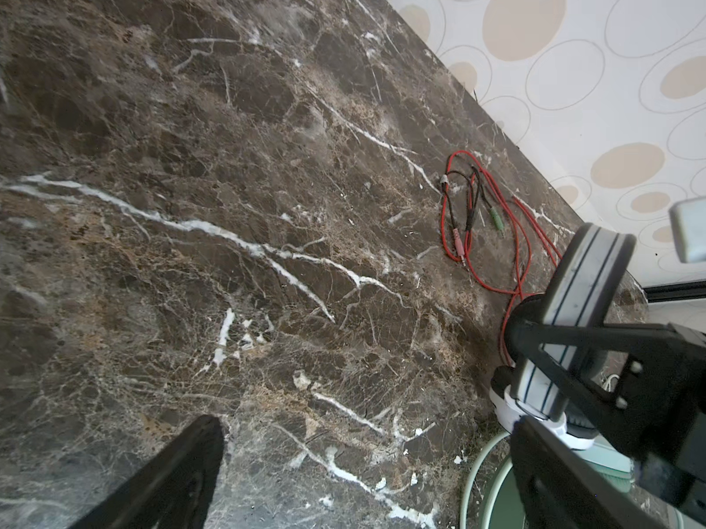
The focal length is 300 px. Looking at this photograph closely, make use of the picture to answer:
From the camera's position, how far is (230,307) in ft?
0.777

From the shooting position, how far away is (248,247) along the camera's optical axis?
253mm

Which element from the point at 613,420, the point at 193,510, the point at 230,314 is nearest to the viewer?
the point at 193,510

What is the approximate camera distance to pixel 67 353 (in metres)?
0.187

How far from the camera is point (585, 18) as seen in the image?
0.388m

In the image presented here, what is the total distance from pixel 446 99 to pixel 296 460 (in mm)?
468

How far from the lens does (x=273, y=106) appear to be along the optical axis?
0.954ft

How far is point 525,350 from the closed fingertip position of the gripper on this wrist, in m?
0.167

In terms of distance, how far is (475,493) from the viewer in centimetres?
32.0

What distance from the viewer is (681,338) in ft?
0.487

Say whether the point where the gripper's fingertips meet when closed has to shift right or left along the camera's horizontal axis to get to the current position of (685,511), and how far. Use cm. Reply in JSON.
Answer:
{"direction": "right", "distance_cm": 14.8}

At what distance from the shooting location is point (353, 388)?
27.4cm

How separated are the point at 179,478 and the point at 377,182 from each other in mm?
302

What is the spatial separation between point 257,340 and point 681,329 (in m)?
0.284

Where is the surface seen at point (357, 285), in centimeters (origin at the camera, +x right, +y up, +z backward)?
(0.5, -2.0, -29.8)

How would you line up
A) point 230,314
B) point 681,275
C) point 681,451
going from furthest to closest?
point 681,275
point 230,314
point 681,451

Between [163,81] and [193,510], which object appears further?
[163,81]

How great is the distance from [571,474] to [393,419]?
0.822 feet

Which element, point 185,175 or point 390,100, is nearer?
point 185,175

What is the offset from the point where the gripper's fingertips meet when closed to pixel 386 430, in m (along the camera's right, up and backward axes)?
(0.029, -0.098, -0.188)

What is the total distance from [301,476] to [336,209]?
222mm

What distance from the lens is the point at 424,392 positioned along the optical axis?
31.3cm

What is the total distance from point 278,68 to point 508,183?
387mm

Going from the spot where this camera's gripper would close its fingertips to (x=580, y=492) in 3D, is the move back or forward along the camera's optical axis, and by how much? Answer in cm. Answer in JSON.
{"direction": "back", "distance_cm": 3.8}

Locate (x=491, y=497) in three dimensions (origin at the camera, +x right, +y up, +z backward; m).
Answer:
(0.153, -0.238, -0.317)

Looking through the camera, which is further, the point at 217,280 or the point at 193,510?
the point at 217,280

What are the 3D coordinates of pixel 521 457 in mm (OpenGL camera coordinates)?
(46, -49, -78)
